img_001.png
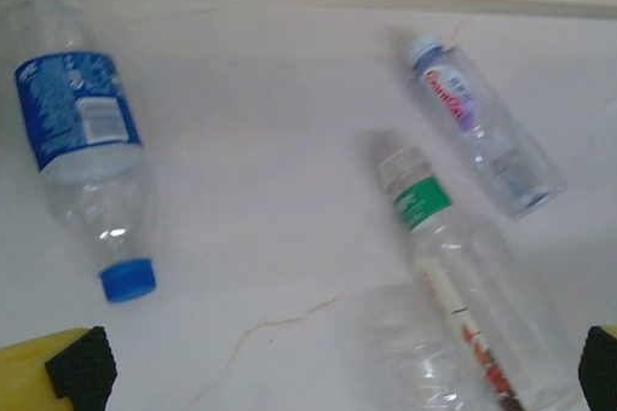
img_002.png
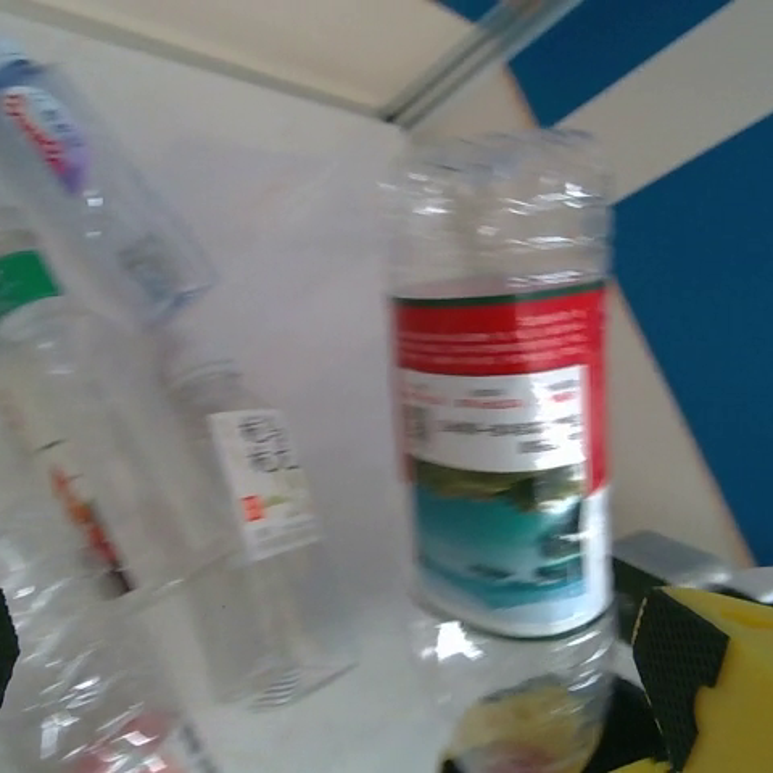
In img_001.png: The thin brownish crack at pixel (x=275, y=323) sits 9.9 inches from the gripper's fingertips.
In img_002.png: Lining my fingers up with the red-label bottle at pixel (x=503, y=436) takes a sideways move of 1.8 inches right.
